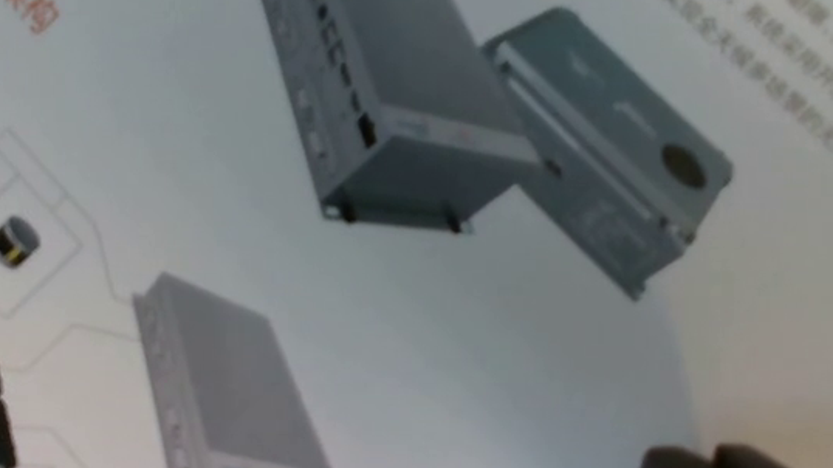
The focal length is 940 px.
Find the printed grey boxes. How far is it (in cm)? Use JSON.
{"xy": [384, 78], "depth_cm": 13.8}
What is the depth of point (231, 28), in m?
0.149
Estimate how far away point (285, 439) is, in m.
0.137
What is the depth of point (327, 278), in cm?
14.2
